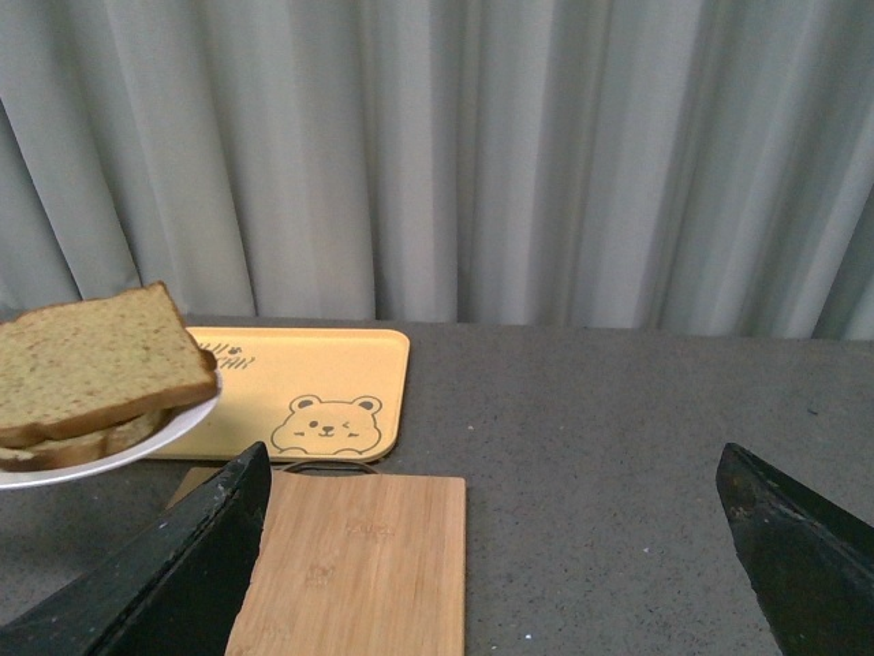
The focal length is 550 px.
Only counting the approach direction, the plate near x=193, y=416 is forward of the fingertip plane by 20.2 centimeters.
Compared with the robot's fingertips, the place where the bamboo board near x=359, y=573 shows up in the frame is lower.
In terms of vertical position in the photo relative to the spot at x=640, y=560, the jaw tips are further up.
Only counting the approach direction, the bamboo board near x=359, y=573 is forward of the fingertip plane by 16.7 centimeters.
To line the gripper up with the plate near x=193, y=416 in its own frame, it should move 16.7 centimeters left and 15.2 centimeters down.
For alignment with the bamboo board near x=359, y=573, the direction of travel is left.
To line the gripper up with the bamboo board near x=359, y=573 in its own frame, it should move 6.3 centimeters left and 26.2 centimeters down.
